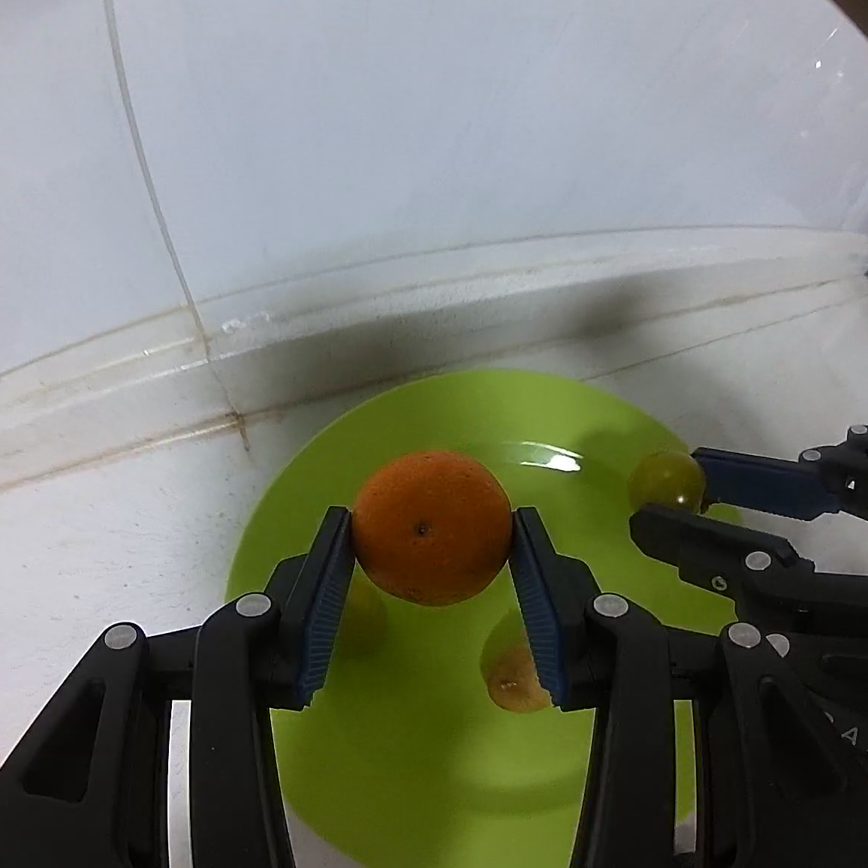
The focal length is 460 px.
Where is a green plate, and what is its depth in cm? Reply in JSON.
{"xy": [400, 764], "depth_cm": 12.4}
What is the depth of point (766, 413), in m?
0.237
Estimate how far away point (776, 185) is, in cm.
22.6
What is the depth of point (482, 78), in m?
0.132
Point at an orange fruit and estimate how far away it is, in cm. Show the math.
Location: (429, 516)
Edge pixels: (352, 528), (510, 528)
Size in pixels = 510 - 352 = 158 px
True size: about 3.7 cm
Distance = focal length * true size / size in pixels = 460 * 3.7 / 158 = 10.8 cm
